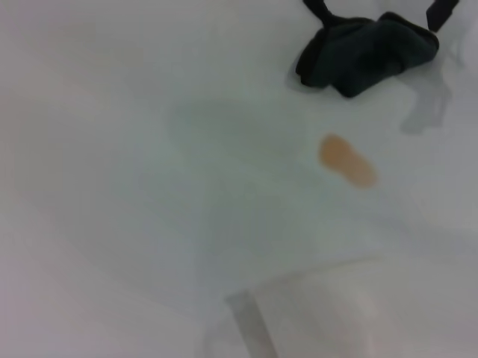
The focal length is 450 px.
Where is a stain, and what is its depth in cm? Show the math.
Pixel: (339, 156)
Opposite edges: (321, 143), (376, 180)
Apparent span = √((376 - 321)² + (180 - 143)²) = 66 px
Real span ≈ 4.9 cm
Distance from the camera = focal length × real span / apparent span = 450 × 4.9 / 66 = 33.4 cm
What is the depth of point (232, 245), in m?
0.291
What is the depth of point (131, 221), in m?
0.288
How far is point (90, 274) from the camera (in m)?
0.267
